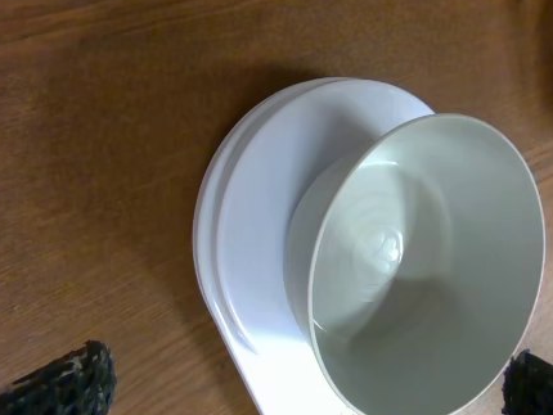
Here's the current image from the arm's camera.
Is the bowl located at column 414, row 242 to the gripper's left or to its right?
Right

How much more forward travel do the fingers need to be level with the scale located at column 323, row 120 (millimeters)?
Roughly 109mm

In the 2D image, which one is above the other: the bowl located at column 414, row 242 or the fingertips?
The bowl located at column 414, row 242

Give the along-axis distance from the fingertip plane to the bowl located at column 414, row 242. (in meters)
Roughly 0.11m

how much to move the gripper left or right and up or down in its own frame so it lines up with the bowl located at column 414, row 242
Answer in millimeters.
Right 49mm, down 26mm

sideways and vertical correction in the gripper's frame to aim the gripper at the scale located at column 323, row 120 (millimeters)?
Right 4mm, up 34mm

